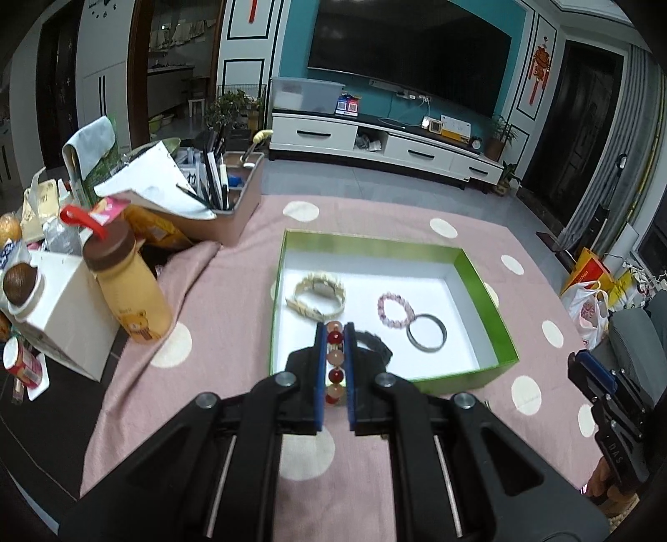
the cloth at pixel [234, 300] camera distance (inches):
13
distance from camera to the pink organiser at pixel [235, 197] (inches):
15
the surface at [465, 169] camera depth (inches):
75
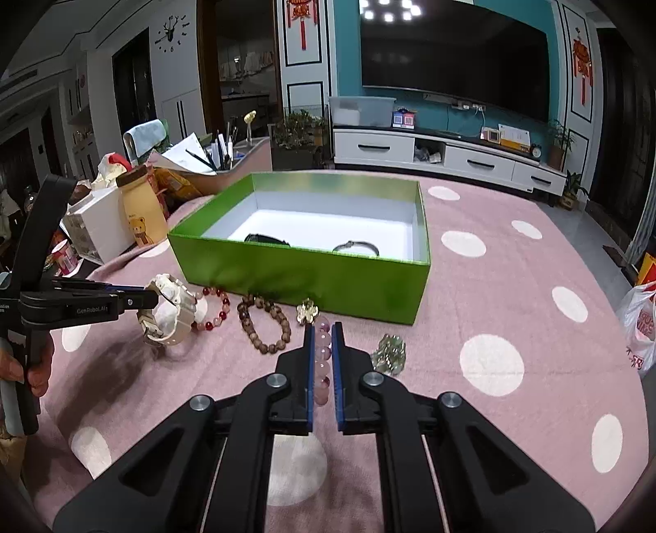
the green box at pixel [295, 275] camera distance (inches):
9
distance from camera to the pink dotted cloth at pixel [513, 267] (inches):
11
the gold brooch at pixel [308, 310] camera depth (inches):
9
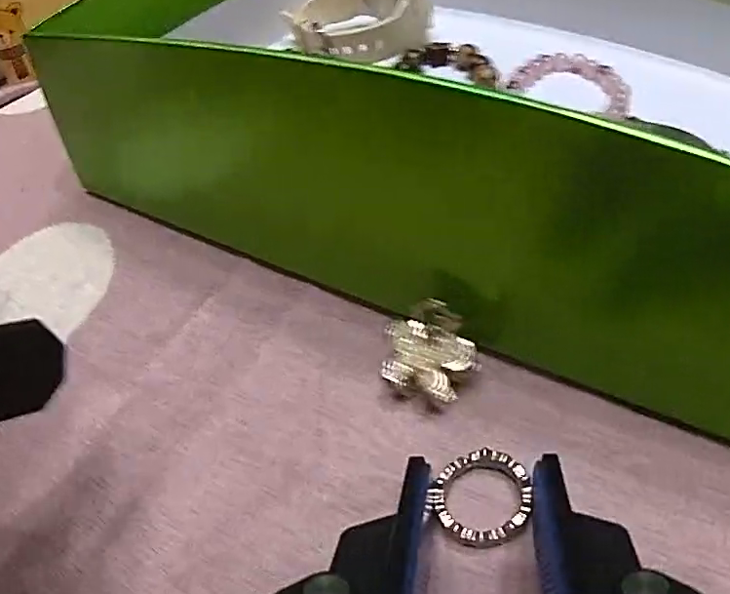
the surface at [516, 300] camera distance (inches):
5
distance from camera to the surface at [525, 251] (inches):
5
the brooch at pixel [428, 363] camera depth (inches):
6
